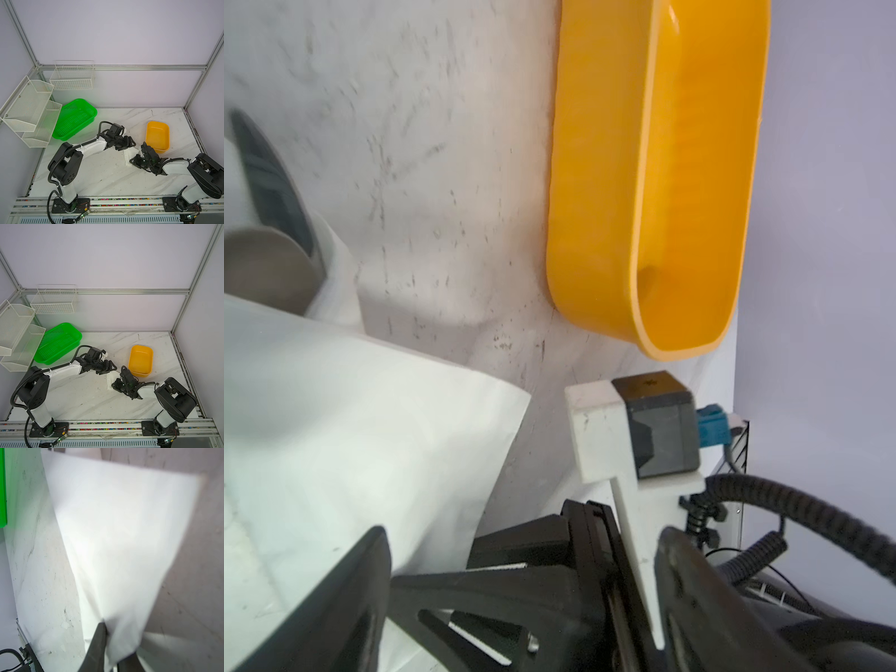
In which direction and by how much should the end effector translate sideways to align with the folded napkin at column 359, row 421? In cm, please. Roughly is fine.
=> left 7 centimeters
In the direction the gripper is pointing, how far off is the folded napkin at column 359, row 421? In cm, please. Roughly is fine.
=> about 6 centimeters
